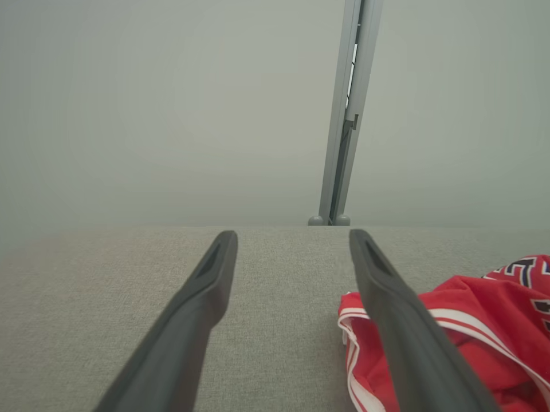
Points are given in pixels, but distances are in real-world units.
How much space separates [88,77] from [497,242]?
814 millimetres

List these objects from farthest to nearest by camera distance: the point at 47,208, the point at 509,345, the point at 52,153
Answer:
the point at 47,208, the point at 52,153, the point at 509,345

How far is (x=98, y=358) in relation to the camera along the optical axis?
22.8cm

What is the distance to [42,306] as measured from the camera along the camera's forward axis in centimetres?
28.3

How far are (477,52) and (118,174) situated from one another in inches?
33.46

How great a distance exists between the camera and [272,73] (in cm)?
59.4

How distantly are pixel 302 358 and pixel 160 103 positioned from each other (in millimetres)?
587

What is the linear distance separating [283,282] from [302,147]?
1.381ft

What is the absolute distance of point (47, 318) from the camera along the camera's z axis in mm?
267

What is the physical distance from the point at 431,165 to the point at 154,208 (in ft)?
2.32

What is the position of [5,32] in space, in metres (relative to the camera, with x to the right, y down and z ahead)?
(-0.515, -0.332, 0.559)

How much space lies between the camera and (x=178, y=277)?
1.042 ft

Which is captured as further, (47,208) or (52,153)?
(47,208)

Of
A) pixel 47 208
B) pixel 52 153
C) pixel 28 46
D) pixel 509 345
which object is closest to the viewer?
pixel 509 345

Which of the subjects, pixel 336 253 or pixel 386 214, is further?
pixel 386 214

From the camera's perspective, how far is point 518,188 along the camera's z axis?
0.71 meters

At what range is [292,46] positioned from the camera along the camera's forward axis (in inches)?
22.49

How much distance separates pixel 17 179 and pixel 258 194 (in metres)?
0.57

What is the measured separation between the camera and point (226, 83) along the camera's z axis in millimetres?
603

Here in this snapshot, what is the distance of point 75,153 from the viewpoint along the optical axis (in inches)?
26.36

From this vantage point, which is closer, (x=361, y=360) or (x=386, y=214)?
(x=361, y=360)

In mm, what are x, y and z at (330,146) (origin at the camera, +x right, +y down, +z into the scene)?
(131, -141, 665)

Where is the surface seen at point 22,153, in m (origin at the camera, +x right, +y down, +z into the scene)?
(-0.572, -0.120, 0.668)
